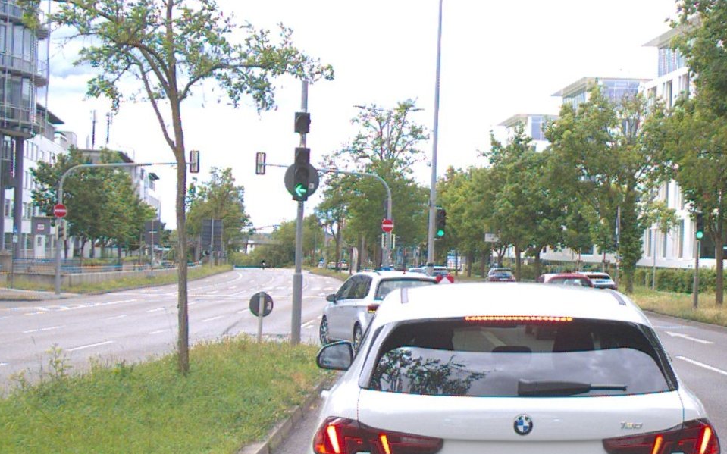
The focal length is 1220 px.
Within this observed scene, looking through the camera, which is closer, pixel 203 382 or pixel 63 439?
pixel 63 439

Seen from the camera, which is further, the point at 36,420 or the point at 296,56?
the point at 296,56

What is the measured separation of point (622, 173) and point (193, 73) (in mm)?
49116

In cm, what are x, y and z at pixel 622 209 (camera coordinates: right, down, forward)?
(1328, -88, 6205)

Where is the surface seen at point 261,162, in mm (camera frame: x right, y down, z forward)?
(-4615, -2801, 57115)

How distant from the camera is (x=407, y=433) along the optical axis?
4575 mm

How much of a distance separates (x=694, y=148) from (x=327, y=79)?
79.5 ft

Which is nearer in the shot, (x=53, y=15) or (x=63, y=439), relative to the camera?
(x=63, y=439)

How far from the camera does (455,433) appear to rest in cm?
456

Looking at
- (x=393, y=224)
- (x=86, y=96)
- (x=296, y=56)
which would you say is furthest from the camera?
(x=393, y=224)

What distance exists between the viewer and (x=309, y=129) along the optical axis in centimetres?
2080

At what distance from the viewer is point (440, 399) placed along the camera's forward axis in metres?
4.66

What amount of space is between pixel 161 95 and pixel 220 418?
5.03 m

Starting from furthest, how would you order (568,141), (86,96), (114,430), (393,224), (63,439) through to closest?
(568,141) → (393,224) → (86,96) → (114,430) → (63,439)

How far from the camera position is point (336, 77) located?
14.4 metres

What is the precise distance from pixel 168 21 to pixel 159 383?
377 cm

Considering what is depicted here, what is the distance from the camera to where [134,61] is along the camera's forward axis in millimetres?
14039

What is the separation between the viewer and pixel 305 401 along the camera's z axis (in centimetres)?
1338

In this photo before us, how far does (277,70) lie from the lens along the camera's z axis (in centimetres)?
1429

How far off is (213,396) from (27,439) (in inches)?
127

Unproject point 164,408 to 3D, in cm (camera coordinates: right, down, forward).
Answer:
(-187, 163, 1175)

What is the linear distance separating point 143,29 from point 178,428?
448cm

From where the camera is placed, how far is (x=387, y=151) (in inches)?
2828
